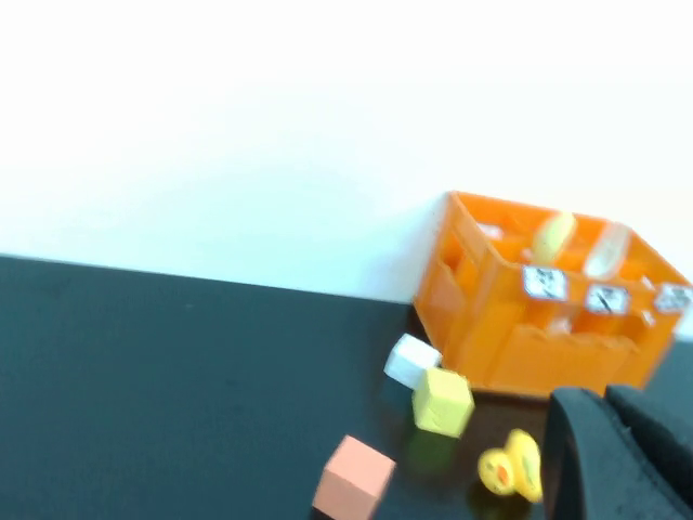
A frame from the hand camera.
**Question:** What is the depth value of the spot at pixel (x=409, y=238)? Tell me briefly.
**Answer:** 26.6 in or so.

**Question:** What distance separates the spot at pixel (x=28, y=411) from the spot at pixel (x=665, y=114)? Tell me briefly.
**Answer:** Roughly 24.3 in.

**Question:** From this vantage point, how far off is the spot at pixel (x=632, y=315)? Tell me briefly.
**Answer:** Close to 23.6 in.

**Question:** Given the spot at pixel (x=144, y=36) and the spot at pixel (x=237, y=220), return the one farther from the camera. Tell me briefly.
**Answer:** The spot at pixel (x=237, y=220), I'd say.

**Question:** What's the range from the camera to the spot at pixel (x=109, y=428)? Tell me briefly.
**Answer:** Maybe 18.1 in.

**Question:** The spot at pixel (x=144, y=36) to the spot at pixel (x=237, y=220), how far? Tell me briefly.
**Answer:** Around 7.2 in, point to point.

**Question:** Report the depth value at the spot at pixel (x=28, y=411). Tell me briefly.
**Answer:** 17.9 in from the camera.

**Question:** What is the distance between the camera and the spot at pixel (x=665, y=114)? Tell me briefly.
**Answer:** The spot at pixel (x=665, y=114) sits about 25.3 in away.

